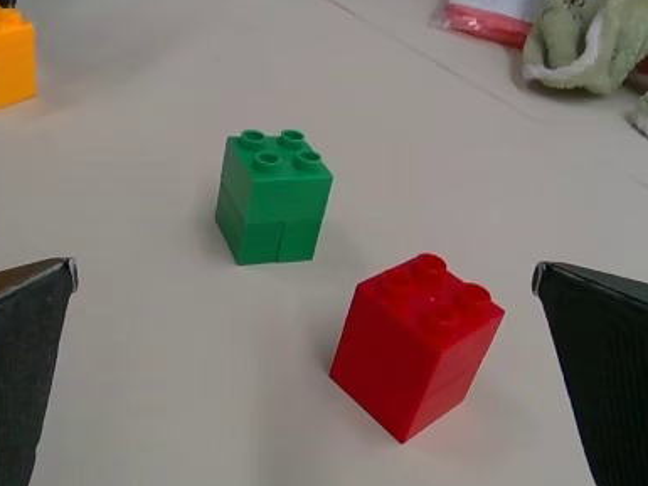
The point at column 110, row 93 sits 13.3 inches from the camera.
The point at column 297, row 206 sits 9.4 inches from the camera.
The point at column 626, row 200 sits 14.4 inches from the camera.
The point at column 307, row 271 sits 9.9 inches from the camera.
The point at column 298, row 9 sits 21.0 inches from the camera.
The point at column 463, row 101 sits 17.1 inches from the camera.
